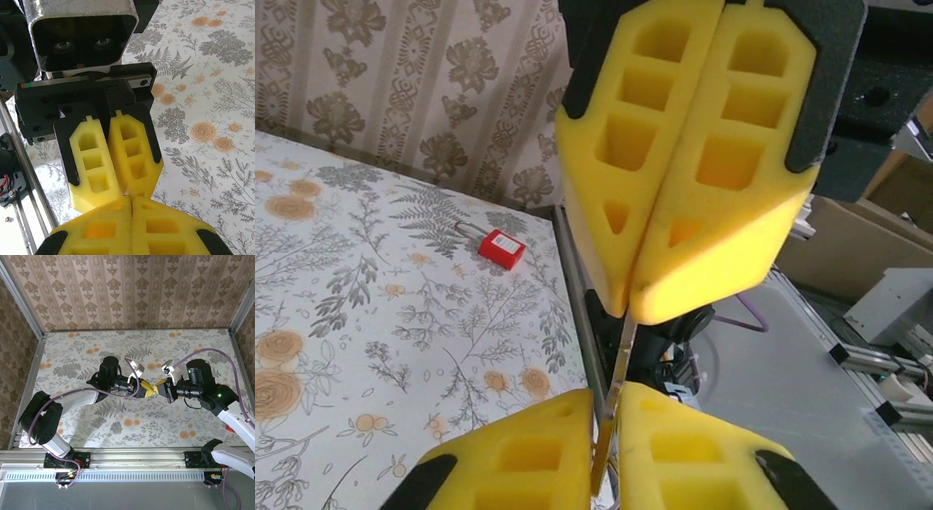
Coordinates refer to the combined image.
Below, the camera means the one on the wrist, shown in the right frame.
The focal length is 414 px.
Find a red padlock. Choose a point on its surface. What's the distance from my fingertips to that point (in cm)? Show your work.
Where the fingertips would meet: pixel (605, 407), depth ≈ 9.4 cm
Red padlock: pixel (501, 248), depth ≈ 49.3 cm
Forward = object depth - fingertip depth = 49.3 - 9.4 = 39.9 cm
Right of the fingertips ≈ -11.7 cm
Down from the fingertips ≈ -4.3 cm
Distance = sqrt(forward^2 + right^2 + down^2) = sqrt(39.9^2 + (-11.7)^2 + (-4.3)^2) = 41.8 cm
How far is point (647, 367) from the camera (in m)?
0.442
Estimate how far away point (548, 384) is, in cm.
39.2
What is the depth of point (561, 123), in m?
0.081
